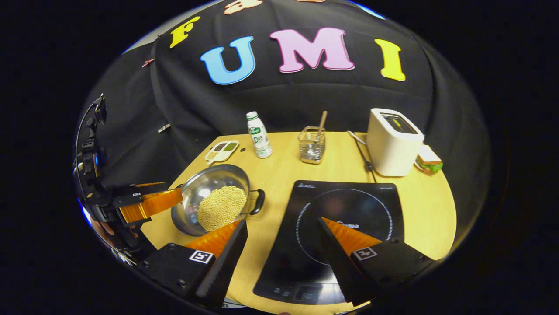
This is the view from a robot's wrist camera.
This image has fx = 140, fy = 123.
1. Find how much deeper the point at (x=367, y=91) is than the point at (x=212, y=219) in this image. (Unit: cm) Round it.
About 18 cm
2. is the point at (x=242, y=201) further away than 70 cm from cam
No
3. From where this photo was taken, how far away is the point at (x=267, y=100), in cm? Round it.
About 70 cm
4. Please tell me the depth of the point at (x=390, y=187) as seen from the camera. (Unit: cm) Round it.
About 27 cm
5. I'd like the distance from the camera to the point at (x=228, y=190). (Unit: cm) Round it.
About 43 cm
